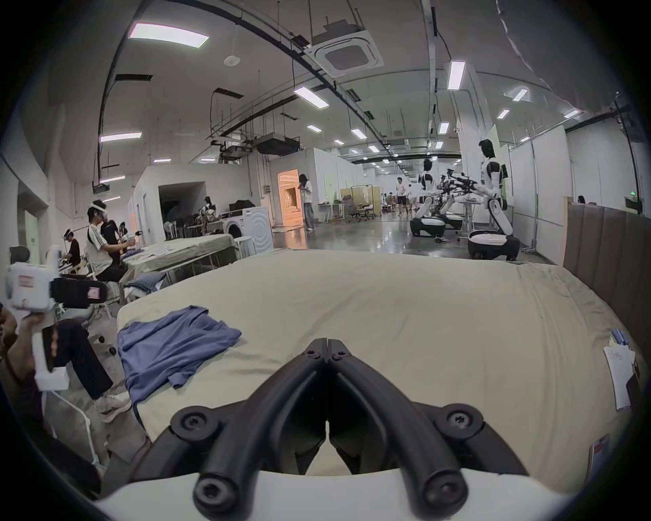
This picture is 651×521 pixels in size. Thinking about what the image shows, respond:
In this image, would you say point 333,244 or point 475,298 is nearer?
point 475,298

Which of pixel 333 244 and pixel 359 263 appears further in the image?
pixel 333 244

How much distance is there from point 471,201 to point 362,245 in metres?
2.360

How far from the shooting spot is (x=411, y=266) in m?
0.817

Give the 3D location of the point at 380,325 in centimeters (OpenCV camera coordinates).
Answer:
(13.3, 15.5, 43.8)

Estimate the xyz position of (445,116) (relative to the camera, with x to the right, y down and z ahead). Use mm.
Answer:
(4315, -5196, 4754)

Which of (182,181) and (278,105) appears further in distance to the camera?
(182,181)

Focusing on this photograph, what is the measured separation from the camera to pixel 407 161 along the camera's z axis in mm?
7088

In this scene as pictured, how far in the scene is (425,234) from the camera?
3494 millimetres

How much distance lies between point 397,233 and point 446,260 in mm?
3794

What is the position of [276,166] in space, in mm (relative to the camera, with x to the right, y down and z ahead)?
(-2119, -4057, 7544)

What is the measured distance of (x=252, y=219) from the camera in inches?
109.37

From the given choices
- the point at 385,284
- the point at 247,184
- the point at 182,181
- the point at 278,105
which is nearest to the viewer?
the point at 385,284

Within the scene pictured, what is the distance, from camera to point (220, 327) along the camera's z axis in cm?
45.6

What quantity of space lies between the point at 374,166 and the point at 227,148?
20.094 feet

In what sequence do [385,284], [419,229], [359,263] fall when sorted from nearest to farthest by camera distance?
1. [385,284]
2. [359,263]
3. [419,229]

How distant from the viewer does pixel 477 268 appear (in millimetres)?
692

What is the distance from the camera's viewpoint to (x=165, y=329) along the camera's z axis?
0.421 m

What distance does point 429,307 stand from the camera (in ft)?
1.575

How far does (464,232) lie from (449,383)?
4.589 metres

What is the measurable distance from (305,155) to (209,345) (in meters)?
8.003

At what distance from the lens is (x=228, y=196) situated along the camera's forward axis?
6775mm

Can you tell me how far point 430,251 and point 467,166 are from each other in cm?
394.5
